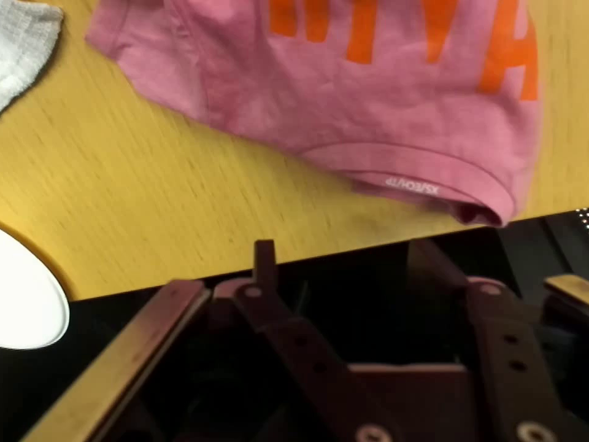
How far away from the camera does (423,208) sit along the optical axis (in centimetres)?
28.9

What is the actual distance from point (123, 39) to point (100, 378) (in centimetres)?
21.0

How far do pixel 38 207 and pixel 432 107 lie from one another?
29.1 cm

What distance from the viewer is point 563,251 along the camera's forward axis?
0.952 ft

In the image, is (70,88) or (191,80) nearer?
(191,80)

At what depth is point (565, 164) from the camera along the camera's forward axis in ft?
0.859

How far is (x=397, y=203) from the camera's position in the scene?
0.290 metres

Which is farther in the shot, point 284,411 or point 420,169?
point 420,169

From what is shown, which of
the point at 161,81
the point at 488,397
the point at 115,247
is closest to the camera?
the point at 488,397

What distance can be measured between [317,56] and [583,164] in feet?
0.545

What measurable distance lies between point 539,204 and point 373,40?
0.158m

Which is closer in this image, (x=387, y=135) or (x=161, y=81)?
(x=387, y=135)

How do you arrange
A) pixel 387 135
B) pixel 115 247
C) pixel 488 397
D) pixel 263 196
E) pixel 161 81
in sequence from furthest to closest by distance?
pixel 115 247, pixel 263 196, pixel 161 81, pixel 387 135, pixel 488 397

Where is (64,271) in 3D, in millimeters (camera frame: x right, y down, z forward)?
(-195, 43, 372)

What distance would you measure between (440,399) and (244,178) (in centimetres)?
22.4

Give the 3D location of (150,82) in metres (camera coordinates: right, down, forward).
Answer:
(-0.083, -0.079, 0.254)

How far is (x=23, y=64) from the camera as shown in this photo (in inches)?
10.16

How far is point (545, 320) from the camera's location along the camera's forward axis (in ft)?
0.402

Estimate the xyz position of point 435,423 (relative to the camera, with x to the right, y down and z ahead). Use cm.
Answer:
(2.6, 3.7, 8.3)

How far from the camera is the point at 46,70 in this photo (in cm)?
26.5

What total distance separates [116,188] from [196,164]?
0.219 ft

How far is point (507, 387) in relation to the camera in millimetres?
82

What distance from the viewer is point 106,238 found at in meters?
0.344
